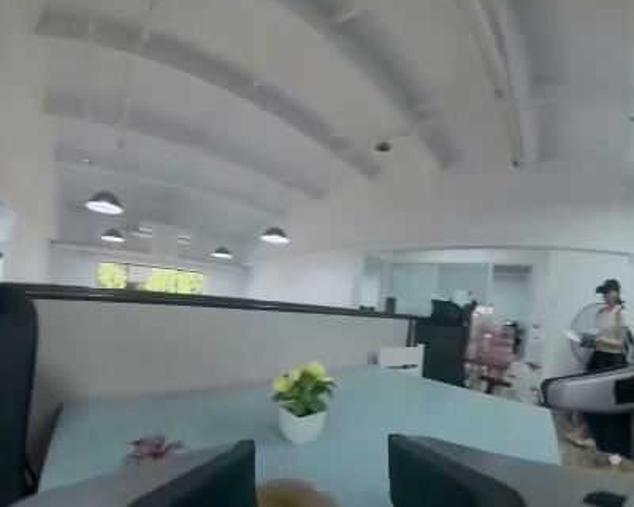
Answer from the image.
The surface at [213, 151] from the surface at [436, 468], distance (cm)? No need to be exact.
457
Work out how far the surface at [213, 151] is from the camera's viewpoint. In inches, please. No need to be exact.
152
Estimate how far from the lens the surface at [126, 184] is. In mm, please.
4003
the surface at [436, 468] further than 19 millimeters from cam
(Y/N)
Y.
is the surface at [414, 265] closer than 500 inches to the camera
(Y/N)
Y.
